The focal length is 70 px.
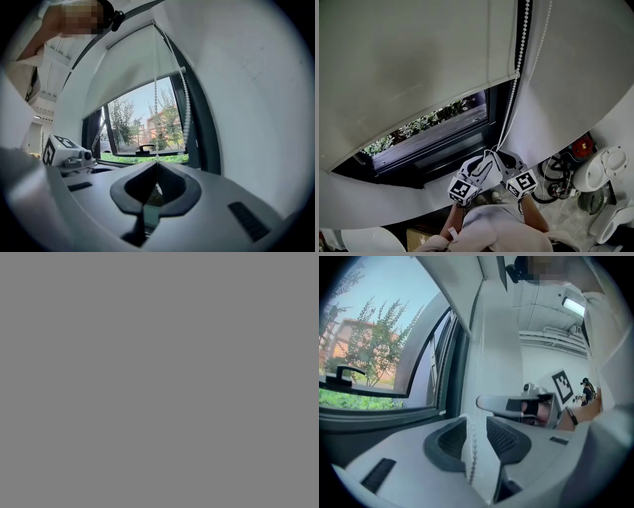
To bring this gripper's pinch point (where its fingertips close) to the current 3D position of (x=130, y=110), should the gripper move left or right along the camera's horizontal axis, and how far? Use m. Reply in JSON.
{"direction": "left", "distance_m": 0.212}

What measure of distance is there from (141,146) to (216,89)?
0.53 m

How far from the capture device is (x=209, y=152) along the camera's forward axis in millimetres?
160

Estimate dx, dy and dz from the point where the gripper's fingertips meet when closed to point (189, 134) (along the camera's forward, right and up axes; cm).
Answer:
(11.2, 10.6, 2.1)

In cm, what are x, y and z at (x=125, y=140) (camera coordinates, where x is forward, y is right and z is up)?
(58.9, -27.3, -13.2)

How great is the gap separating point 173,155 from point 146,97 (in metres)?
0.45

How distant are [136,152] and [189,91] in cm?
53.8

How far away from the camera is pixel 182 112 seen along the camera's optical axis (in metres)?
0.24

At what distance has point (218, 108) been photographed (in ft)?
0.45

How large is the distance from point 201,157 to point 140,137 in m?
0.44

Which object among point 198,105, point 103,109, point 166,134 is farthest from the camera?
point 103,109

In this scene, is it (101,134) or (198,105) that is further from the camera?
(101,134)

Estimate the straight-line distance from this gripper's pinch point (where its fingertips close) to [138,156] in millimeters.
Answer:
500

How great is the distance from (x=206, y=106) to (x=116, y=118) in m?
0.67

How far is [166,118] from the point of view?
47.9 cm

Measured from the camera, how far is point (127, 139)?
0.58 meters

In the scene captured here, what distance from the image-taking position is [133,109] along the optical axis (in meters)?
0.56

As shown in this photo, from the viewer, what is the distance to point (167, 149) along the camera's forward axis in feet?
1.57

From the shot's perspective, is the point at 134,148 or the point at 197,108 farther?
the point at 134,148

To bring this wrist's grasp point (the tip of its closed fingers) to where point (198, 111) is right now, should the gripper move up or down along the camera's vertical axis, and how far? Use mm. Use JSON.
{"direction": "up", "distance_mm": 88}

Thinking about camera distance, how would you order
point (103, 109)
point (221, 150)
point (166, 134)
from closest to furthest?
point (221, 150), point (166, 134), point (103, 109)

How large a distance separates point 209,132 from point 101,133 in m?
0.77

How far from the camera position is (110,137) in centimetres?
63.0

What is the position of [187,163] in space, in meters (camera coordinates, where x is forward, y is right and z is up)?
(0.222, 0.101, -0.130)

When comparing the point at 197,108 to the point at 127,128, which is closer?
the point at 197,108

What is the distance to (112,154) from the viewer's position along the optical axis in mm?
623

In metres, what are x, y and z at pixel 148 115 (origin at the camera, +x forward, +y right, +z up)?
(0.520, -0.062, 0.067)
